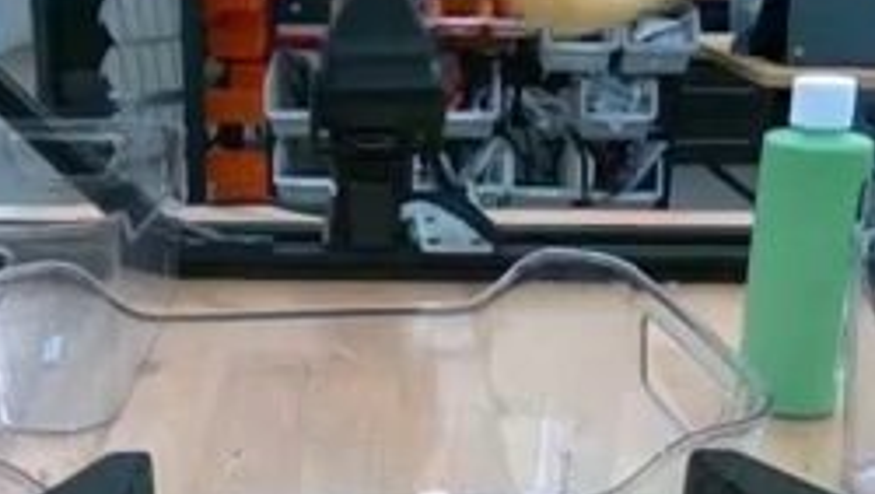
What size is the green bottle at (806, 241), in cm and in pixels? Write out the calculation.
True size ≈ 16.4 cm
Opposite edges: (783, 414), (828, 77)
Size in pixels = √((828 - 783)² + (414 - 77)²) = 340 px
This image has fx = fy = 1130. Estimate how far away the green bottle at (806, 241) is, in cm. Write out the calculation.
Distance from the camera = focal length × true size / size in pixels = 1130 × 16.4 / 340 = 54.5 cm
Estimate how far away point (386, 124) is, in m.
0.733
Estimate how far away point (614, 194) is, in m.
2.382
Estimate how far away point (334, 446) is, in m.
0.535
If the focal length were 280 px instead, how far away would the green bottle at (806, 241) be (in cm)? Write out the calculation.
Distance from the camera = focal length × true size / size in pixels = 280 × 16.4 / 340 = 13.5 cm
